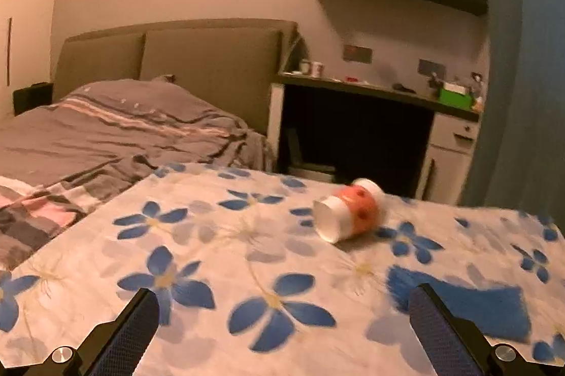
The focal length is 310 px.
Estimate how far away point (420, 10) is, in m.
1.477
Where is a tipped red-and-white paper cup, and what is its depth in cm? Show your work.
Location: (349, 217)
Edges: (315, 230), (385, 194)
Size in pixels = √((385 - 315)² + (230 - 194)²) = 79 px
True size ≈ 10.4 cm
Distance from the camera = focal length · true size / size in pixels = 310 · 10.4 / 79 = 40.8 cm
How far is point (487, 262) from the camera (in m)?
0.383
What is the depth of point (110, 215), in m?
0.399
